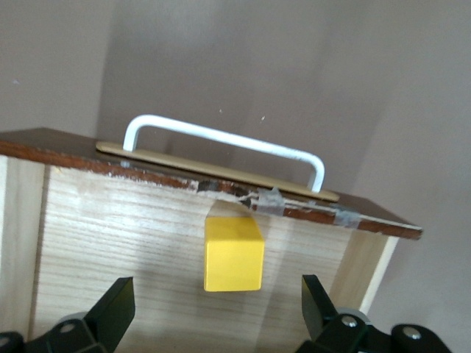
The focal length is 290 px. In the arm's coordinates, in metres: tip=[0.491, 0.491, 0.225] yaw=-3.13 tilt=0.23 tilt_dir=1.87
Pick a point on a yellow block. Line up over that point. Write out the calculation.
Yellow block: at (234, 243)
Spot straight below the gripper: (216, 202)
Error right in the image ≈ 0.013 m
Error up in the image ≈ -0.012 m
Image right, in the arm's axes = (cos(yaw), sin(yaw)) = (cos(-3.13), sin(-3.13)) = (-1.000, -0.012)
Image up, in the arm's axes = (-sin(yaw), cos(yaw)) = (0.012, -1.000)
Move = error right × image right + error up × image up = 0.013 × (-1.000, -0.012) + (-0.012) × (0.012, -1.000) = (-0.013, 0.012) m
New position = tip + move = (0.491, 0.491) + (-0.013, 0.012) = (0.478, 0.503) m
Distance to move = √((-0.013)² + 0.012²) = 0.018 m
Lined up already (within 0.02 m)? 0.018 < 0.02, so yes
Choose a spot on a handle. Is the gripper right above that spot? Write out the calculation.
Handle: at (140, 121)
Spot straight below the gripper: (216, 202)
Error right in the image ≈ -0.055 m
Error up in the image ≈ 0.080 m
Image right, in the arm's axes = (cos(yaw), sin(yaw)) = (cos(-3.13), sin(-3.13)) = (-1.000, -0.012)
Image up, in the arm's axes = (-sin(yaw), cos(yaw)) = (0.012, -1.000)
Move = error right × image right + error up × image up = -0.055 × (-1.000, -0.012) + 0.080 × (0.012, -1.000) = (0.056, -0.079) m
New position = tip + move = (0.491, 0.491) + (0.056, -0.079) = (0.547, 0.412) m
Distance to move = √(0.056² + (-0.079)²) = 0.097 m
Lined up (within 0.02 m)? 0.097 ≥ 0.02, so no
